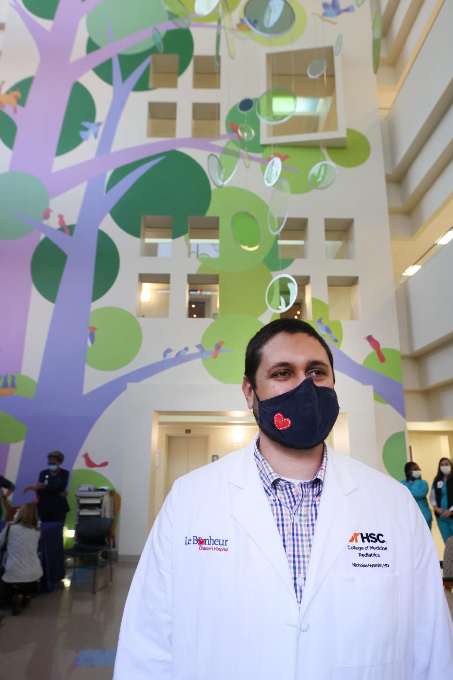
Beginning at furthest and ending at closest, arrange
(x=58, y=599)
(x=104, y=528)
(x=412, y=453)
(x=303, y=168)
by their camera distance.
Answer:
1. (x=412, y=453)
2. (x=303, y=168)
3. (x=104, y=528)
4. (x=58, y=599)

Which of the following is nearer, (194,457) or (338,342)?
(338,342)

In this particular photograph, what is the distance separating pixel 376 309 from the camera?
9.88m

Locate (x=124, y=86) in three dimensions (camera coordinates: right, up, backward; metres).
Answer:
(-2.37, 5.86, -10.85)

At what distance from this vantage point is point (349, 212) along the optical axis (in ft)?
33.9

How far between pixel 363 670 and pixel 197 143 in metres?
10.8

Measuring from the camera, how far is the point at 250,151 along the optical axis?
10.6m

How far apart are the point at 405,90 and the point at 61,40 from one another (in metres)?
8.02

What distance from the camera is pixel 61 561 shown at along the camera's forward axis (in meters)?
6.37

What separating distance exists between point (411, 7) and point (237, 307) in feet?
25.1

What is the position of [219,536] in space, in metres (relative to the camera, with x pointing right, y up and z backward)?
(-0.02, -0.62, -1.47)

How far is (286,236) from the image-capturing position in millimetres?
10855

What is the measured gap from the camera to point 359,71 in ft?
36.9

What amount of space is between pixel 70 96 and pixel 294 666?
12.1 meters

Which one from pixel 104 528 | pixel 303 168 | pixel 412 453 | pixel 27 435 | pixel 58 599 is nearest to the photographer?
pixel 58 599

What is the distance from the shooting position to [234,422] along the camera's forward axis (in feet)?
31.7

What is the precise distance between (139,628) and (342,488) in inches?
30.2

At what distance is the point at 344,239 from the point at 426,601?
1031 cm

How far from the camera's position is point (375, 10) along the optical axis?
4.98 m

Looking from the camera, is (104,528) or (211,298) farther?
(211,298)

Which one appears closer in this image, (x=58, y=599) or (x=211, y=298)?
(x=58, y=599)

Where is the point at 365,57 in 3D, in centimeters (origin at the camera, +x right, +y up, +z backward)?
(333, 677, -1125)

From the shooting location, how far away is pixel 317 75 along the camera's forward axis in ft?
22.0
